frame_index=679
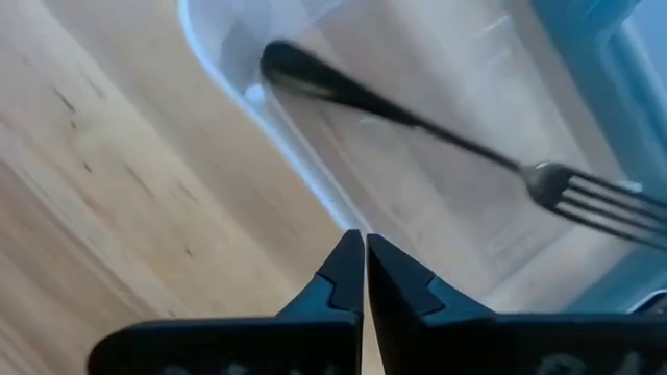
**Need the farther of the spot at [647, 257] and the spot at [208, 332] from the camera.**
spot at [647, 257]

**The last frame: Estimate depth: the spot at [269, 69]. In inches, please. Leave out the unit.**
6.0

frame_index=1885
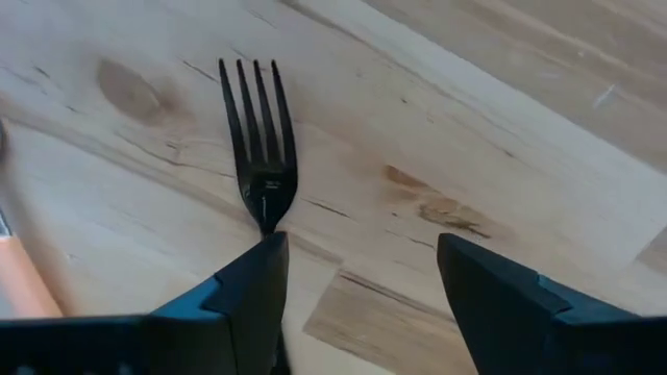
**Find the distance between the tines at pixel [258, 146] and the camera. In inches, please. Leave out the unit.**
5.1

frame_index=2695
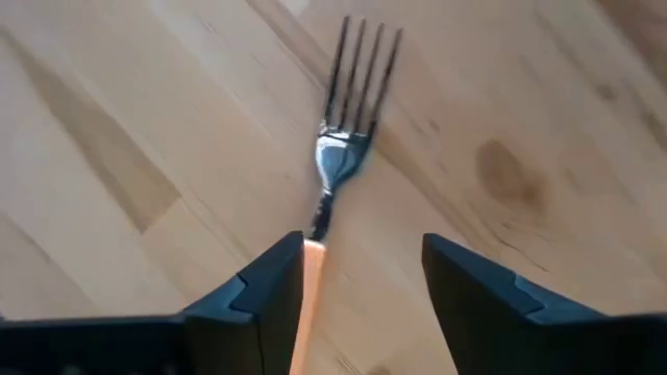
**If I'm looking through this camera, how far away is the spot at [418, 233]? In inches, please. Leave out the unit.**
5.9

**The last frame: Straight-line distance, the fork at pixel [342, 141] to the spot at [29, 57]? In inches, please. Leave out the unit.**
6.1

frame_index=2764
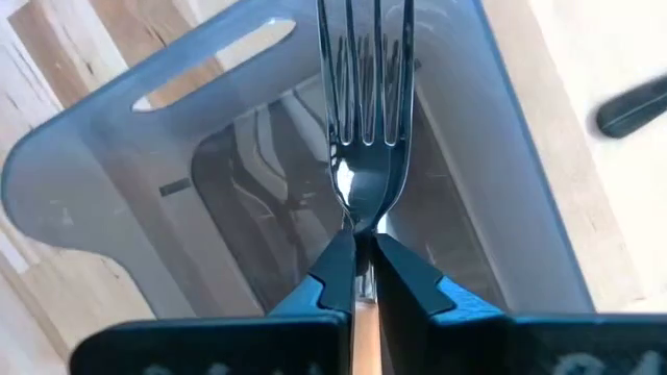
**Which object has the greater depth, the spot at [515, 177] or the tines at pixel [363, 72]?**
spot at [515, 177]

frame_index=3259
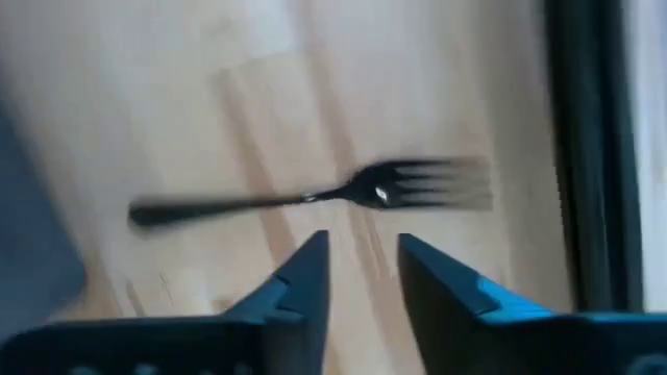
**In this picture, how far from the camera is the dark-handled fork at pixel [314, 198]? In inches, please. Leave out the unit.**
6.4

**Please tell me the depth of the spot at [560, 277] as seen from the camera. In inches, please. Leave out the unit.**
6.3

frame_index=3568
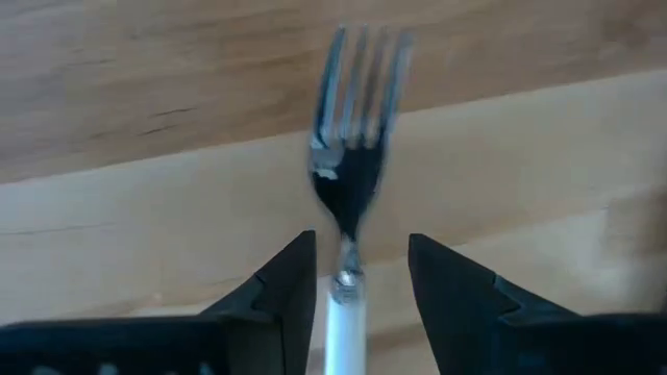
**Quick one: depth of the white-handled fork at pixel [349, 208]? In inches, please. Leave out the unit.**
4.1

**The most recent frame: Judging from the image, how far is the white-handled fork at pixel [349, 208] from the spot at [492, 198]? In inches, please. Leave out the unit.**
2.0

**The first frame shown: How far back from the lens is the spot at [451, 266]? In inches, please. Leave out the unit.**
7.2

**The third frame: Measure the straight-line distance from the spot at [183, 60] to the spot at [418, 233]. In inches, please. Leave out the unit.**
5.1

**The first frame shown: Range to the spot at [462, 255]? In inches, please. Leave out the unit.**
7.2

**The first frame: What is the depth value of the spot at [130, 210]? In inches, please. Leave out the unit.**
6.0

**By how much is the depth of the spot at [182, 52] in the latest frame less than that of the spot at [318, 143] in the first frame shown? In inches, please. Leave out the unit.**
3.2

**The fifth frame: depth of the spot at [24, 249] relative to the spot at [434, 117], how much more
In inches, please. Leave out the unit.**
1.5

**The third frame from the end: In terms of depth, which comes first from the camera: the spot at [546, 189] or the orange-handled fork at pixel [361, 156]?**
orange-handled fork at pixel [361, 156]

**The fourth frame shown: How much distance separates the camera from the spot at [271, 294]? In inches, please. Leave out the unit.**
7.2

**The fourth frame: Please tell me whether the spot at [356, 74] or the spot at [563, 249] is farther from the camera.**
spot at [563, 249]

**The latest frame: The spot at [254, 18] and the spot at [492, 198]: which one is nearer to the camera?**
spot at [254, 18]

